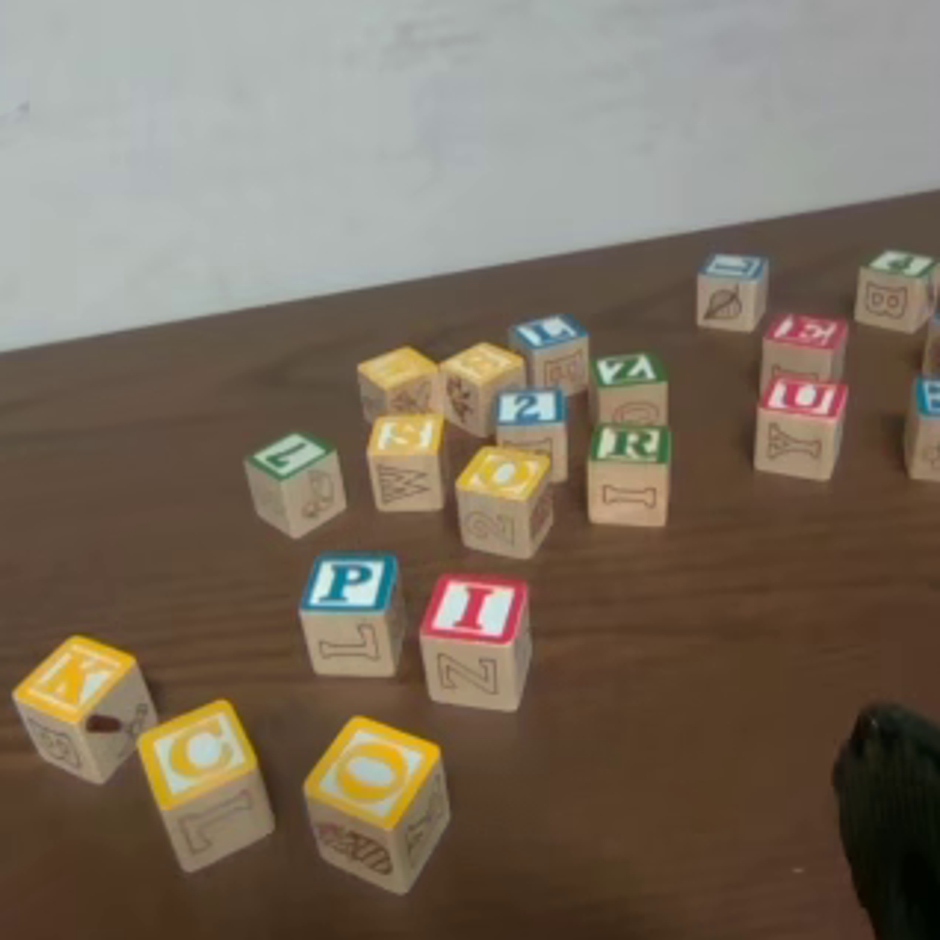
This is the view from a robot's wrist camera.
Which is the smaller object in reality, the yellow block at (193, 749) or the cube at (376, 778)?
the yellow block
right or left: where does the yellow block at (193, 749) have to go to get to the cube at (376, 778)?
right
